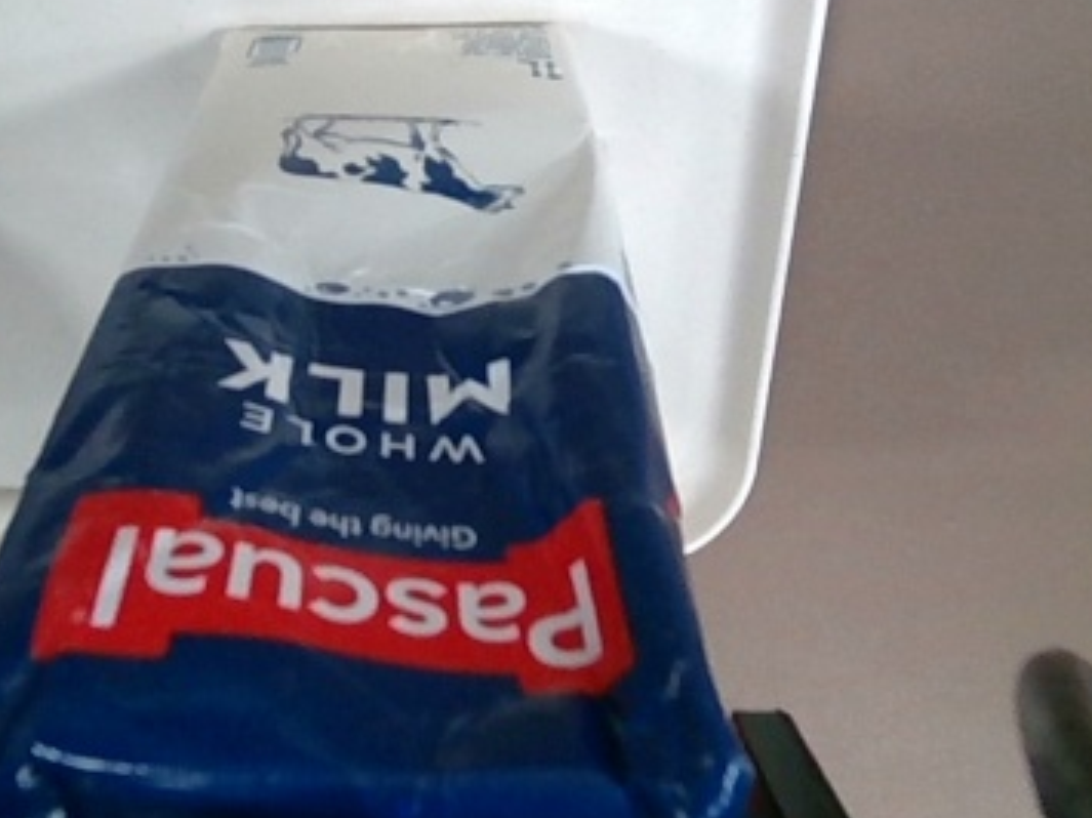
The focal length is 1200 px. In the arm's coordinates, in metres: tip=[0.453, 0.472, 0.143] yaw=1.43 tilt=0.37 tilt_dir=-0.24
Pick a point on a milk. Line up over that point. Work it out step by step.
Milk: pixel (342, 570)
Where the gripper would land: (424, 275)
Offset right in the image ~ 0.001 m
Offset up in the image ~ 0.051 m, ignoring height (the point only appears below the landing spot because of the viewpoint)
Image right, in the arm's axes = (cos(yaw), sin(yaw)) = (cos(1.43), sin(1.43)) = (0.140, 0.990)
Image up, in the arm's axes = (-sin(yaw), cos(yaw)) = (-0.990, 0.140)
Move = offset right * image right + offset up * image up = 0.001 * (0.140, 0.990) + 0.051 * (-0.990, 0.140) = (-0.050, 0.008) m
New position = tip + move = (0.453, 0.472) + (-0.050, 0.008) = (0.403, 0.480) m
Distance to move = sqrt((-0.050)**2 + 0.008**2) = 0.051 m
Lined up already (within 0.02 m)? 0.051 >= 0.02, so no
